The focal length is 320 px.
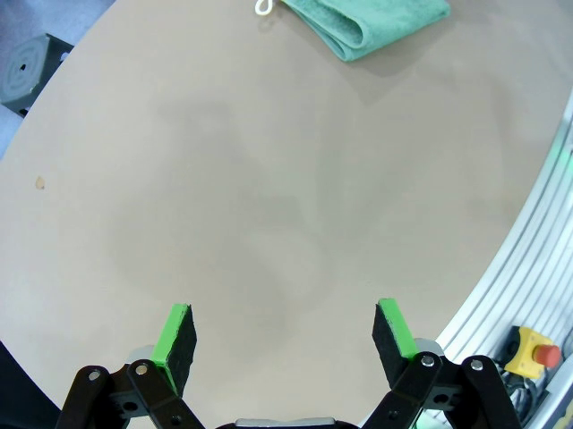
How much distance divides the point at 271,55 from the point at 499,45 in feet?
1.027

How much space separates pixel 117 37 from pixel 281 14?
214 mm

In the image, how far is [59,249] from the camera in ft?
1.089

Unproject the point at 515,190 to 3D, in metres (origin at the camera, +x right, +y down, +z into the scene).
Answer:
(0.279, -0.035, 0.325)

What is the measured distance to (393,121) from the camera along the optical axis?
1.079ft

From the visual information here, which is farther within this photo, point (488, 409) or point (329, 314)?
point (329, 314)

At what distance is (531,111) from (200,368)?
1.719ft

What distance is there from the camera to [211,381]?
32.6 cm

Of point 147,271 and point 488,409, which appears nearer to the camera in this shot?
point 488,409

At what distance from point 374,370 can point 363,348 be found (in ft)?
0.106

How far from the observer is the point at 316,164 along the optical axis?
329mm

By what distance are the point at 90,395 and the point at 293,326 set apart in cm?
26.6

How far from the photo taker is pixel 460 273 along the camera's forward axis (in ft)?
1.063

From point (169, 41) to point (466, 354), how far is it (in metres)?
0.637

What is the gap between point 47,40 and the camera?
813 millimetres

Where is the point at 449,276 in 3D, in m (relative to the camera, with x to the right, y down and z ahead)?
(0.182, 0.063, 0.324)

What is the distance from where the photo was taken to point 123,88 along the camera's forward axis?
335 millimetres

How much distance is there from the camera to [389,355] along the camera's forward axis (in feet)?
0.366

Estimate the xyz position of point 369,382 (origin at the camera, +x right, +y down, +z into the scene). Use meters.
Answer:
(0.093, 0.181, 0.323)

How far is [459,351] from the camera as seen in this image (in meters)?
0.453
